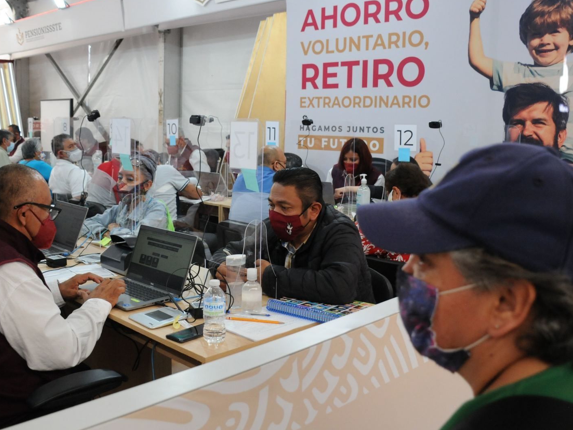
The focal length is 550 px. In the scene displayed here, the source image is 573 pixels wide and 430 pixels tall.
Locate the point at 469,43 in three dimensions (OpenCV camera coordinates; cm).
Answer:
(175, -165, 542)

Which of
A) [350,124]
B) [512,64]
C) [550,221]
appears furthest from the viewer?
[350,124]

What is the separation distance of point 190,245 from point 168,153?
4.21m

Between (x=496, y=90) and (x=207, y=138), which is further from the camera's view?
(x=207, y=138)

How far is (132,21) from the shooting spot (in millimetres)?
8560

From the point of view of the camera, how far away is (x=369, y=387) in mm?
1403

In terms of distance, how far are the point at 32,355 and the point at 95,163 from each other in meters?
4.68

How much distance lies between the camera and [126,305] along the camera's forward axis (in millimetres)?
2431

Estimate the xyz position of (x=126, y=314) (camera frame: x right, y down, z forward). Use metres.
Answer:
(-0.70, 0.43, 2.37)

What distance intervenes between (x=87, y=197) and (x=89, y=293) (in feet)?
7.91

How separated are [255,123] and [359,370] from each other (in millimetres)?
1678

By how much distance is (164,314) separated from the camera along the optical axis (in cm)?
235

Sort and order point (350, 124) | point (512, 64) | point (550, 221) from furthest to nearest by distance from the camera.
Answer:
point (350, 124) → point (512, 64) → point (550, 221)

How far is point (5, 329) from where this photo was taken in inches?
70.2

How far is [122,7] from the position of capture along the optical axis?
867 cm

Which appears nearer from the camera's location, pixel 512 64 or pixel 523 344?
pixel 523 344

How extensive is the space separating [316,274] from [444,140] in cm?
363

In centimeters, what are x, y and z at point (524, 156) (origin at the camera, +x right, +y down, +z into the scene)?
(31, -8, 74)

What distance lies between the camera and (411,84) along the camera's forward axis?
230 inches

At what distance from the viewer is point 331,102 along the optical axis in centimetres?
653

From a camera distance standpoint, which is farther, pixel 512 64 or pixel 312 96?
pixel 312 96

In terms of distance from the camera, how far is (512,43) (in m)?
5.20

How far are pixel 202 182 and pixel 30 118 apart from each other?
5819 millimetres
